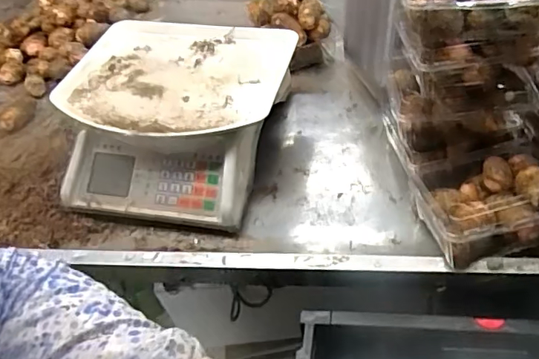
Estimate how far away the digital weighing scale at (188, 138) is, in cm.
71.0
